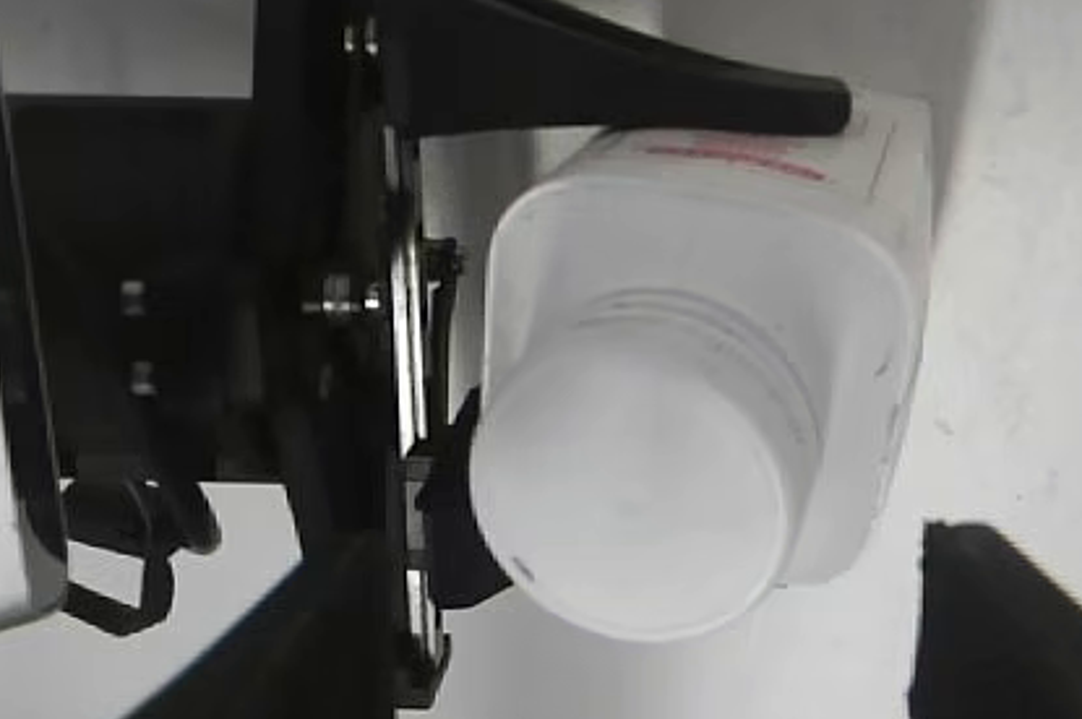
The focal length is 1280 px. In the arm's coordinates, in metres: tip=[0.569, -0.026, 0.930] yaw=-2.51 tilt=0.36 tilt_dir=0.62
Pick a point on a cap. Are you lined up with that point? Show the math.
Cap: pixel (632, 491)
Spot straight below the gripper: (746, 471)
Error right in the image ≈ -0.014 m
Error up in the image ≈ -0.004 m
Image right, in the arm's axes = (cos(yaw), sin(yaw)) = (cos(-2.51), sin(-2.51)) = (-0.807, -0.590)
Image up, in the arm's axes = (-sin(yaw), cos(yaw)) = (0.590, -0.807)
Move = error right × image right + error up × image up = -0.014 × (-0.807, -0.590) + (-0.004) × (0.590, -0.807) = (0.009, 0.011) m
New position = tip + move = (0.569, -0.026) + (0.009, 0.011) = (0.578, -0.015) m
Distance to move = √(0.009² + 0.011²) = 0.014 m
Lined up (within 0.02 m)? 0.014 < 0.02, so yes
